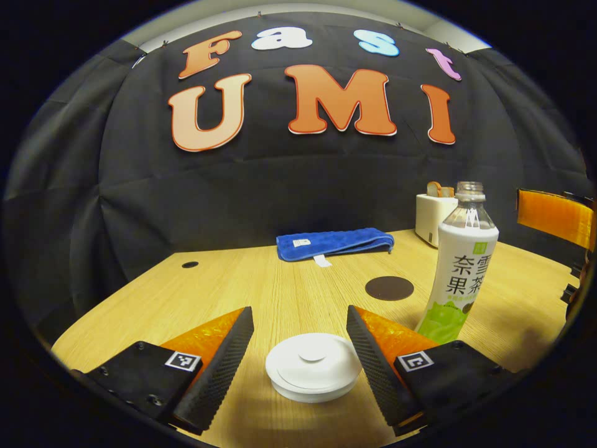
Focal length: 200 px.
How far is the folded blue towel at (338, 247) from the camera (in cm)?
60.0
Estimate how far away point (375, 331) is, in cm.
10.0
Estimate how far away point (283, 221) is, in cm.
67.2
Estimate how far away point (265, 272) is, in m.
0.51
